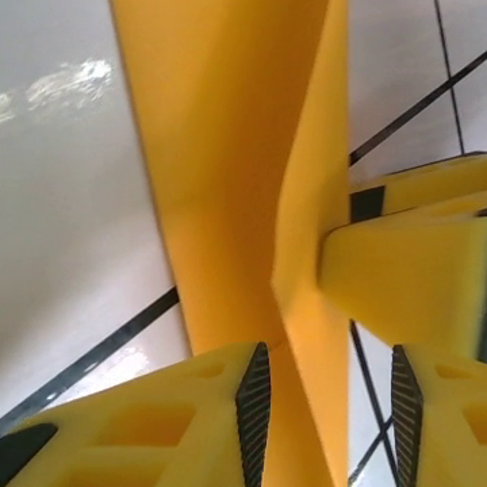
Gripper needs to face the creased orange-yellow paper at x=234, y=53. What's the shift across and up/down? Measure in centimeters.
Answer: 2.4 cm to the left, then 3.9 cm up.
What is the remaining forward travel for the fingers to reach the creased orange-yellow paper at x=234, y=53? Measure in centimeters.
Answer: 6.4 cm.
